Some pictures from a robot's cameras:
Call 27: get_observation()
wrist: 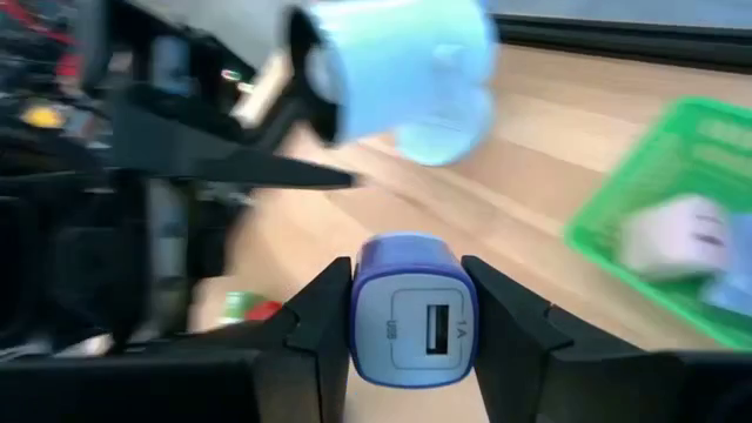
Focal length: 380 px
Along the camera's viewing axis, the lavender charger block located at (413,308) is 8.2 cm out.
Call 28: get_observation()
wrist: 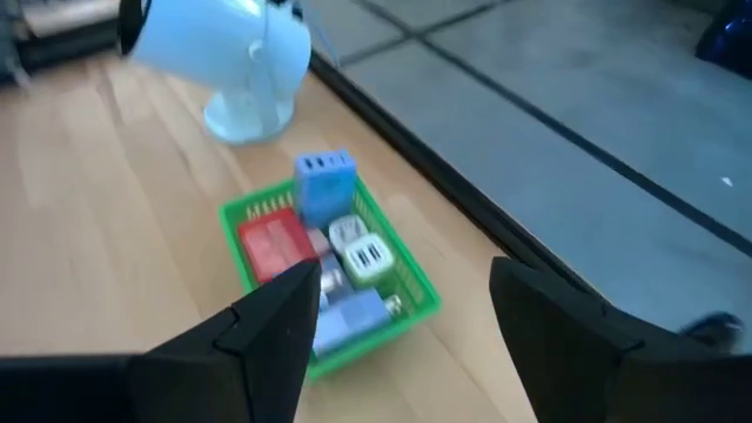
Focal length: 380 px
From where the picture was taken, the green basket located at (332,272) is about 26.5 cm away.
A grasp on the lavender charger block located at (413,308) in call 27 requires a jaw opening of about 2.8 cm.
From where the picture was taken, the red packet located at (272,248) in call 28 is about 27.5 cm away.
